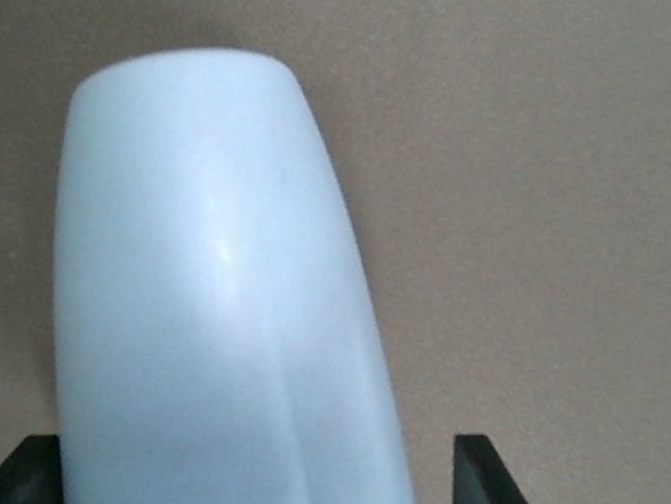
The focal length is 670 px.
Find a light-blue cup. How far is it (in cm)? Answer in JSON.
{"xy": [236, 477], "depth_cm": 11.9}
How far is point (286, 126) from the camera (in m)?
0.142
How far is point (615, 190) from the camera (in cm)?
19.9
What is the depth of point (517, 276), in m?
0.197
